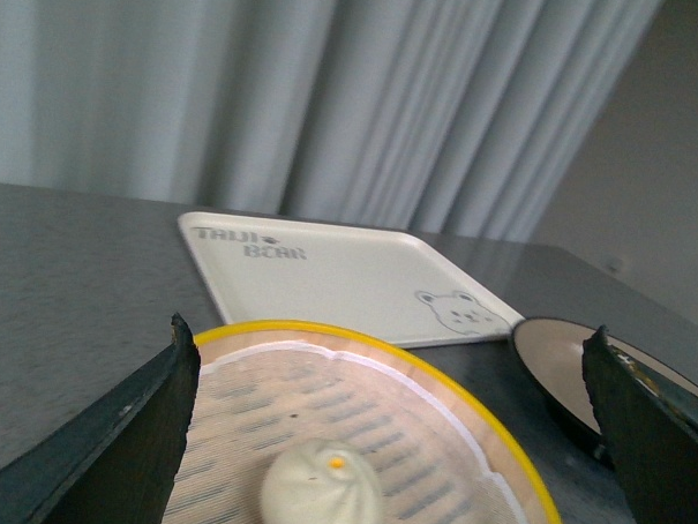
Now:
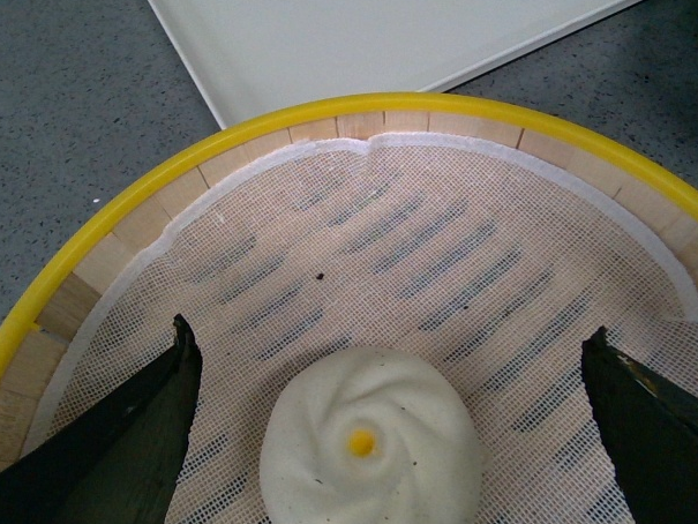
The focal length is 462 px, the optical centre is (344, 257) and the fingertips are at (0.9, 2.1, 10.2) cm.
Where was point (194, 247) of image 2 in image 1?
[223, 378]
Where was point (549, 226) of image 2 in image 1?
[420, 423]
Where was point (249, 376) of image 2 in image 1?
[247, 455]
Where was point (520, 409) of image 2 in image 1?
[401, 507]
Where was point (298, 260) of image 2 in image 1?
[281, 404]
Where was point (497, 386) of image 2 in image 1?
[389, 493]
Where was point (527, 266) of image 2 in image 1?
[407, 440]
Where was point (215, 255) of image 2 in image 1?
[233, 387]
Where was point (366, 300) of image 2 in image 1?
[319, 434]
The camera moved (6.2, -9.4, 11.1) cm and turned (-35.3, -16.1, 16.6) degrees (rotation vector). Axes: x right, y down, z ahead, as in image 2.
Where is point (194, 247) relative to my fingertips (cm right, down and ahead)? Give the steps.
In image 1: (223, 378)
Lens distortion: small
Corrected for the turn = (223, 378) rotated by (35.3, 16.1, -16.6) degrees = (353, 97)
Shift in x = 353 − 194 = 159 px
Pixels from centre = 353 − 344 = 9 px
Depth = (focal length × move right − pixels from centre × move ahead) / shift = (462 × 6.2 − 9 × 11.1) / 159 = (2864.4 − 99.9) / 159 = 2764.5 / 159 = 17.4 cm
Right of the camera = (x − centre x) × depth / focal length = (194 − 344) × 17.4 / 462 = -5.6 cm
Down from the camera = (y − centre y) × depth / focal length = (247 − 257) × 17.4 / 462 = -0.4 cm
From the fingertips = (right, down, depth) − fingertips = (-5.6, -0.4, 17.4) − (0.9, 2.1, 10.2) = (-6.5, -2.5, 7.2) cm
Between the fingers? no
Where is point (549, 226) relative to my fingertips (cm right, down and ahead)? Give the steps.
In image 1: (420, 423)
Lens distortion: small
Corrected for the turn = (420, 423) rotated by (35.3, 16.1, -16.6) degrees = (570, 79)
Shift in y = 79 − 226 = -147 px
Pixels from centre = 79 − 257 = -178 px
Depth = (focal length × move down − pixels from centre × move ahead) / shift = (462 × (-9.4) − (-178) × 11.1) / (-147) = (-4342.8 − (-1975.8)) / (-147) = -2367 / (-147) = 16.1 cm
Right of the camera = (x − centre x) × depth / focal length = (549 − 344) × 16.1 / 462 = 7.1 cm
Down from the camera = (y − centre y) × depth / focal length = (226 − 257) × 16.1 / 462 = -1.1 cm
From the fingertips = (right, down, depth) − fingertips = (7.1, -1.1, 16.1) − (0.9, 2.1, 10.2) = (6.2, -3.2, 5.9) cm
Between the fingers? no
